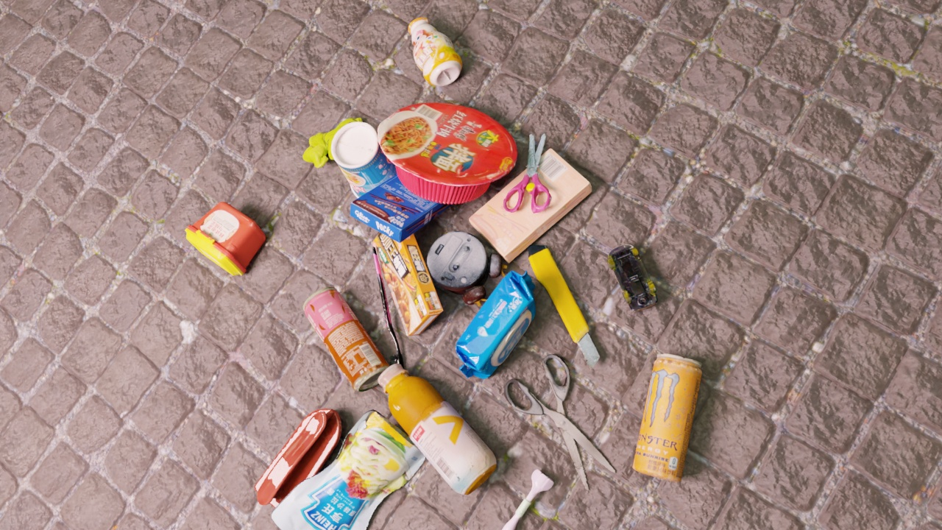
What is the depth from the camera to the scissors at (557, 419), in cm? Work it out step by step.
Edge pixels: (515, 379), (587, 490)
Physical span across the line of sight ≈ 17.1 cm
Span in pixels = √((587 - 515)² + (490 - 379)²) = 132 px
Focal length ≈ 680 px
Depth = focal length · physical span / span in pixels = 680 · 17.1 / 132 = 88.1 cm
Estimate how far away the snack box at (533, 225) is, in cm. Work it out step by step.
Edge pixels: (487, 241), (573, 167)
Physical span across the line of sight ≈ 15.8 cm
Span in pixels = √((573 - 487)² + (241 - 167)²) = 113 px
Depth = focal length · physical span / span in pixels = 680 · 15.8 / 113 = 95.1 cm
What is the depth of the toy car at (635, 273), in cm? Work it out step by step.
Edge pixels: (618, 246), (647, 307)
Physical span across the line of sight ≈ 8.9 cm
Span in pixels = √((647 - 618)² + (307 - 246)²) = 68 px
Depth = focal length · physical span / span in pixels = 680 · 8.9 / 68 = 89.0 cm
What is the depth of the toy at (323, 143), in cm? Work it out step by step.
Edge pixels: (356, 117), (316, 167)
Physical span across the line of sight ≈ 9.9 cm
Span in pixels = √((356 - 316)² + (167 - 117)²) = 64 px
Depth = focal length · physical span / span in pixels = 680 · 9.9 / 64 = 105.2 cm
